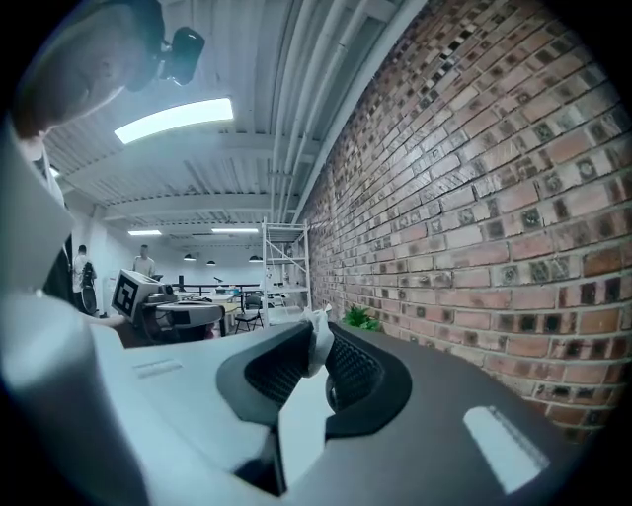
What's the depth of the spot at pixel (335, 223) in this frame? [m] Roughly 1.23 m.
From this vantage point, how far off is the spot at pixel (452, 290)? [m] Roughly 0.36 m.
Determine the distance from the spot at pixel (400, 307) to the spot at pixel (384, 288). [m] Roughly 0.13 m.
